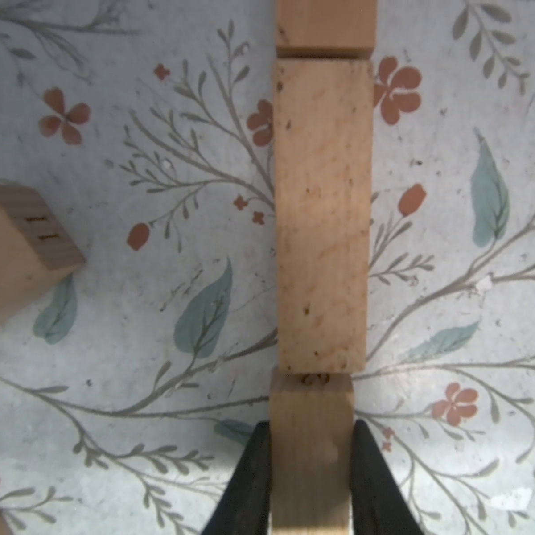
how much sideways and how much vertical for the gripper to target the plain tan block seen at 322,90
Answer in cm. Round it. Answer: 0 cm to the right / 9 cm up.
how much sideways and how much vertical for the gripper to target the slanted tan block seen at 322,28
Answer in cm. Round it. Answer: 0 cm to the right / 10 cm up.
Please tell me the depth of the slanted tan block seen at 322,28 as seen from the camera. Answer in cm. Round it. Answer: 7 cm.
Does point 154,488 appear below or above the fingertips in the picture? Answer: Below.
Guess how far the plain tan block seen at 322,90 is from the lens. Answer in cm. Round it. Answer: 7 cm.
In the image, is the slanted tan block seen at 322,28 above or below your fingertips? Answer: Above.
